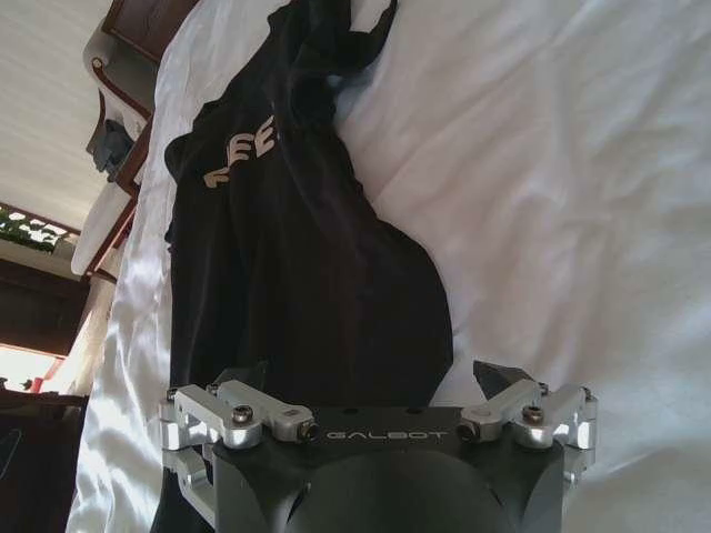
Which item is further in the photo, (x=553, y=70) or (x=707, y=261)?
(x=553, y=70)

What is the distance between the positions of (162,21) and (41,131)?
1.637 m

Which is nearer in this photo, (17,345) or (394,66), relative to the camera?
(394,66)

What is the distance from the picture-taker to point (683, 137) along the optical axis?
0.606 ft

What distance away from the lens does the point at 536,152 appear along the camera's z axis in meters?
0.235

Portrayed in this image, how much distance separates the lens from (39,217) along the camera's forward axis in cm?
410.9

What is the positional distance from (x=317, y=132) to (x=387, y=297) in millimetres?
199

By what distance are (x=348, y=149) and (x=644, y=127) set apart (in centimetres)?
22.8

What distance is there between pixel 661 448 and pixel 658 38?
0.185 meters

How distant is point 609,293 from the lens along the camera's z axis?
0.614ft

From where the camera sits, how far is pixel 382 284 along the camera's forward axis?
0.271 meters

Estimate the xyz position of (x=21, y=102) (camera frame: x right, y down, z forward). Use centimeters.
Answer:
(-255.5, -130.1, 335.8)

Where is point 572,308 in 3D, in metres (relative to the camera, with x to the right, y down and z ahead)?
(0.101, 0.018, 0.196)

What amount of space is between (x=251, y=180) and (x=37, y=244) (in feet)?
18.497

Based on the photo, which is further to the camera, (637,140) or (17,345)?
(17,345)

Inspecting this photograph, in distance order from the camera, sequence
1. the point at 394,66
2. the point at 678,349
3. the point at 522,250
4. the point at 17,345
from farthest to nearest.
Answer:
the point at 17,345 → the point at 394,66 → the point at 522,250 → the point at 678,349

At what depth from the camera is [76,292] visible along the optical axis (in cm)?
483.2

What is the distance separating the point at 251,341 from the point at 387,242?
0.493ft

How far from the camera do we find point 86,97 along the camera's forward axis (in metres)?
3.421

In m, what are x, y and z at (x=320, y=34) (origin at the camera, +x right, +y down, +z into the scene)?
(-0.030, -0.239, 0.440)

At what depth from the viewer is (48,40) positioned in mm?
3097

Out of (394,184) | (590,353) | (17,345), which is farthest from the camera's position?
(17,345)

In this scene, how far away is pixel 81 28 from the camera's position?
307.8 centimetres
